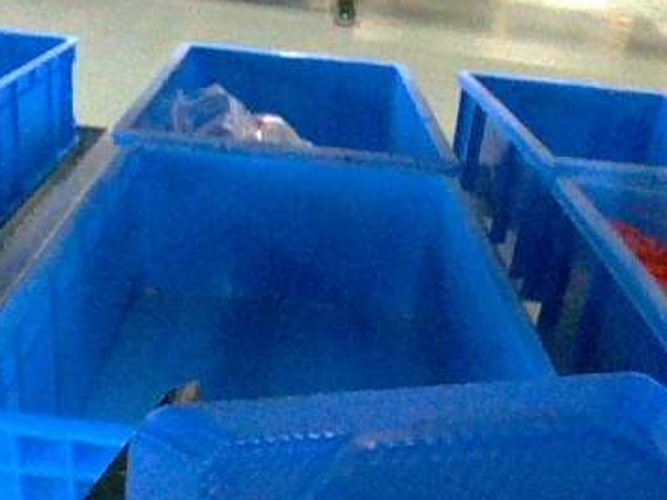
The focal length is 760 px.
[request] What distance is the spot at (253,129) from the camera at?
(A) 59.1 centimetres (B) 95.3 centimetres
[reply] (B)
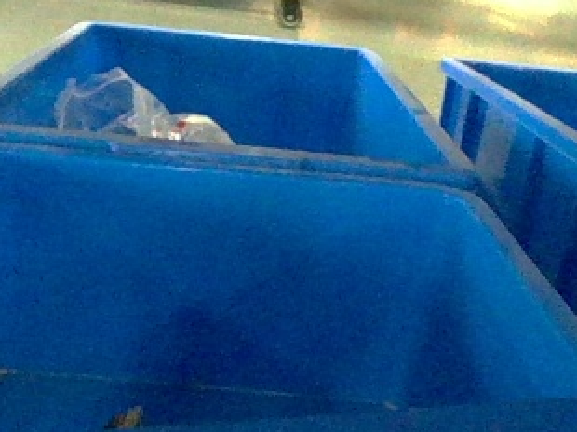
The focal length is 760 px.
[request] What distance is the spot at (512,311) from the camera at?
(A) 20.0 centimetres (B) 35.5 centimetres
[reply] (B)
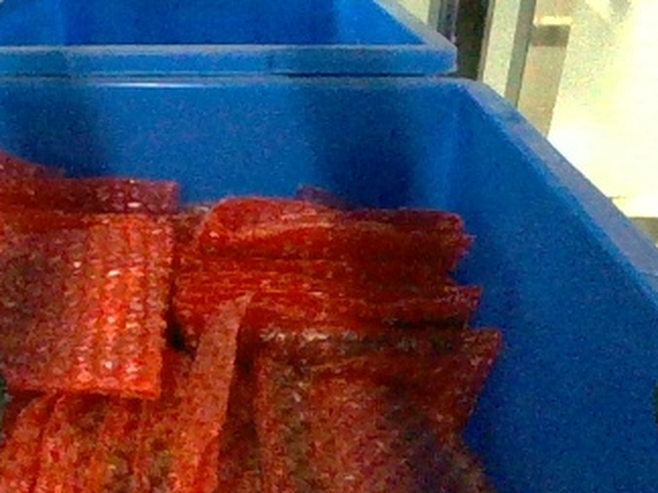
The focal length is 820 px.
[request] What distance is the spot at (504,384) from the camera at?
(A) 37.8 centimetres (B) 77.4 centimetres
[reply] (A)
